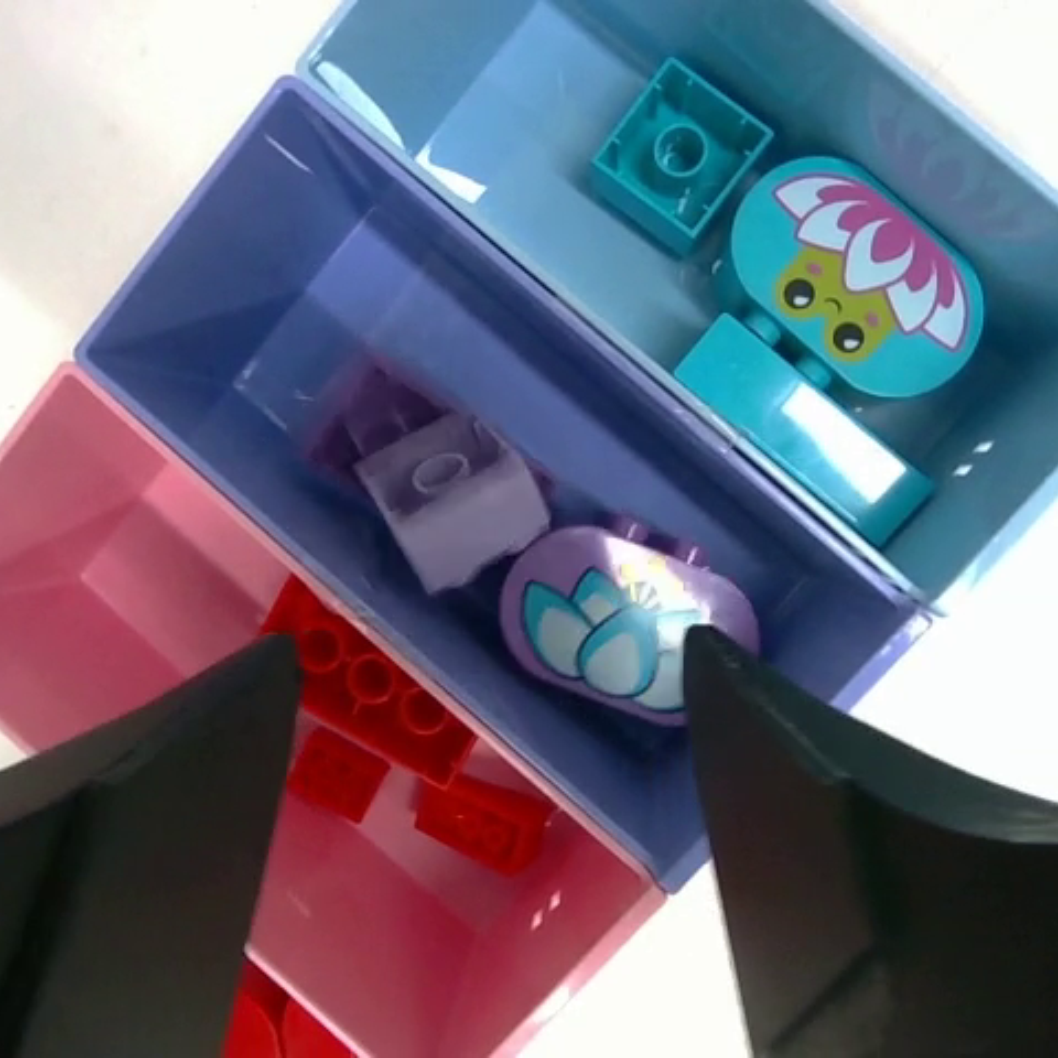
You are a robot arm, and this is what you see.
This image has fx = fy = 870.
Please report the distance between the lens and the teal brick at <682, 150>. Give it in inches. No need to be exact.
around 8in
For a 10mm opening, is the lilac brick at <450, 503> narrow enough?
nope
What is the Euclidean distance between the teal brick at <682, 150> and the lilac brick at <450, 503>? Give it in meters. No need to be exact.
around 0.11m
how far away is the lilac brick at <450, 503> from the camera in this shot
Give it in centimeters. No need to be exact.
around 20cm
